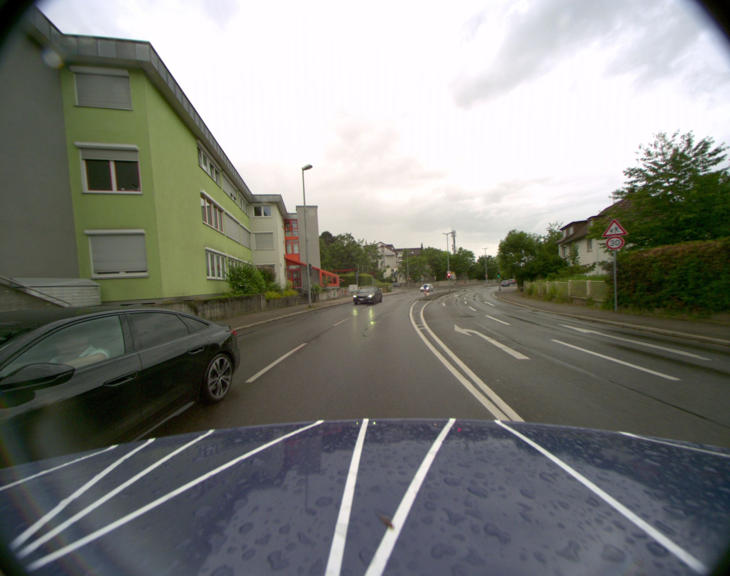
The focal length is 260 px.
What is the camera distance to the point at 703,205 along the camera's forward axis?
1162 cm

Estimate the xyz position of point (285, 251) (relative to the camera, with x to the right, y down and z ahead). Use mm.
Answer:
(-10222, -4922, 32278)

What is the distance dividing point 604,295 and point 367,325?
12370 mm

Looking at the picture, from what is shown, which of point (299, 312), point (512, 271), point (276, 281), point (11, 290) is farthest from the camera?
point (512, 271)

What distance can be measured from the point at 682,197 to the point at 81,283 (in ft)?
81.1

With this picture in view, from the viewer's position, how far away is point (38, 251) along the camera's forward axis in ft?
27.0

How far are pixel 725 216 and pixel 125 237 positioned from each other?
25089 mm

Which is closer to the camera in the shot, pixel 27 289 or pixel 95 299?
pixel 27 289

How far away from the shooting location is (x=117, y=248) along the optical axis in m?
9.86

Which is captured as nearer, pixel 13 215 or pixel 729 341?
pixel 729 341

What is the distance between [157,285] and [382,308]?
12866 mm

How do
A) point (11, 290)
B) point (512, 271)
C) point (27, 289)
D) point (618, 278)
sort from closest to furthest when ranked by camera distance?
point (11, 290) < point (27, 289) < point (618, 278) < point (512, 271)

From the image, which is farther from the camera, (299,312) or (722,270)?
(299,312)

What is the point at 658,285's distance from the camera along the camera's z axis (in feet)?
31.9

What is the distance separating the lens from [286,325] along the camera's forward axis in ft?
38.8

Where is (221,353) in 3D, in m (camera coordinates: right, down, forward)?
(-2.14, 0.92, 3.77)

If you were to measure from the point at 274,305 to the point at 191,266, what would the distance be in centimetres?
638

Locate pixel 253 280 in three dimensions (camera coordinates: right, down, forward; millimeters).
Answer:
(-7250, -667, 16422)

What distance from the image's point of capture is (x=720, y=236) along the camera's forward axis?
36.4 feet

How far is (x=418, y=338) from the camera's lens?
8.11 meters

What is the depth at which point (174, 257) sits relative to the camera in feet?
36.9

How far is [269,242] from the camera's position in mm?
25985

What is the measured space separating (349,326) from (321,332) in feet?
4.63
